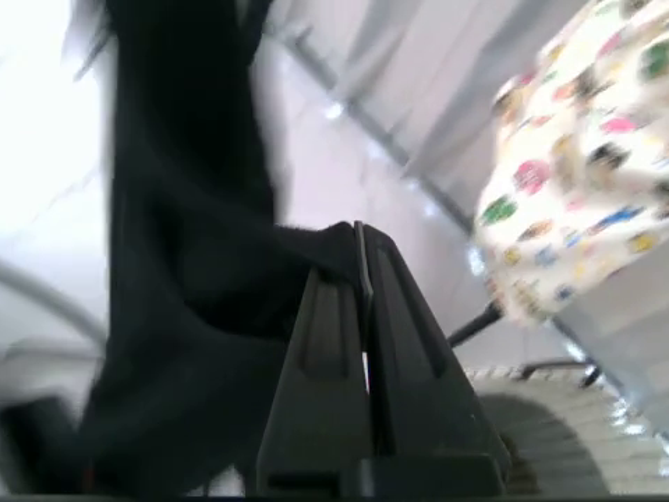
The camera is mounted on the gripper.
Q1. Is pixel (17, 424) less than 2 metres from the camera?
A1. yes

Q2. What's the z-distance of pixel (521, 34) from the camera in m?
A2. 1.23 metres

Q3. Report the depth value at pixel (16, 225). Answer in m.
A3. 1.01 metres

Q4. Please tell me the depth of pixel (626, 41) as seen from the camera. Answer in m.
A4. 0.56 metres

